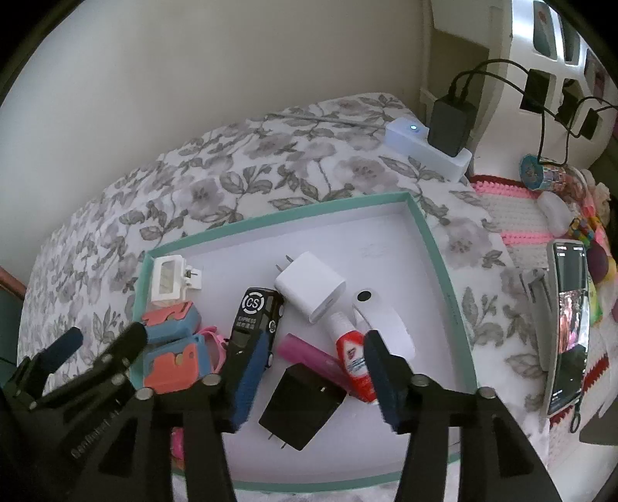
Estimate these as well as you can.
Give me the range from the camera to the white holder @ (168,278). I need it in centimeters. Format: JSON
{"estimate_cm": 20.7}

Give me the range from the camera to the black toy truck @ (257,313). I need it in centimeters. Format: JSON
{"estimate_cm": 17.2}

Give me the range from the camera to the white charger @ (311,286). I need it in centimeters. Format: JSON
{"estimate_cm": 18.0}

Give me the range from the camera to the black charger @ (299,409). I need it in centimeters. Format: JSON
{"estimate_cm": 13.5}

Give me the range from the camera to the teal-rimmed white tray @ (433,247). I need it in centimeters. Format: JSON
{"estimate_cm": 18.2}

Give me the range from the camera to the crocheted mat @ (514,216). I need it in centimeters. Format: JSON
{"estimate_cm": 22.3}

What's the camera's distance to the red-and-white tube @ (353,355)? I need it in centimeters. Format: JSON
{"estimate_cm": 15.2}

